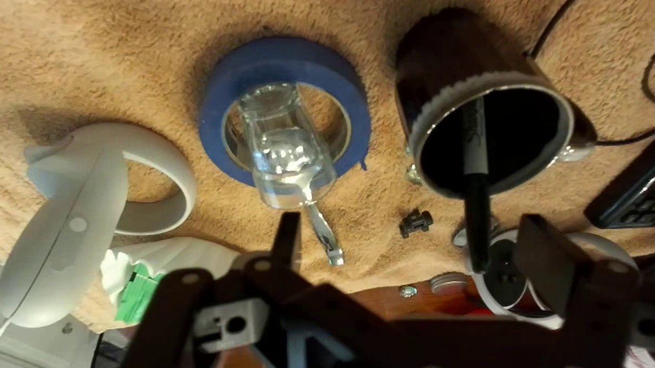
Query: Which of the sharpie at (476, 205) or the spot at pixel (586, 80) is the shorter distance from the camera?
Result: The sharpie at (476, 205) is closer to the camera.
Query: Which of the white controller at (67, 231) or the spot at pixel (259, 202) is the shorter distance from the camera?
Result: The white controller at (67, 231) is closer to the camera.
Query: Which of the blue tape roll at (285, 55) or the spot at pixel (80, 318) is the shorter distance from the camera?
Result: The blue tape roll at (285, 55) is closer to the camera.
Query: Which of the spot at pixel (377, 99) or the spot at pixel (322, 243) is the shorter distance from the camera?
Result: The spot at pixel (377, 99) is closer to the camera.
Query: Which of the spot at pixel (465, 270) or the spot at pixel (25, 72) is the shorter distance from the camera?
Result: The spot at pixel (25, 72) is closer to the camera.
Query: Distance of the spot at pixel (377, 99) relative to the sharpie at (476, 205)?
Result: Somewhere around 0.100 m.
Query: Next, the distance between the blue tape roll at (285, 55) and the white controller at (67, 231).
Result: Just about 0.155 m.
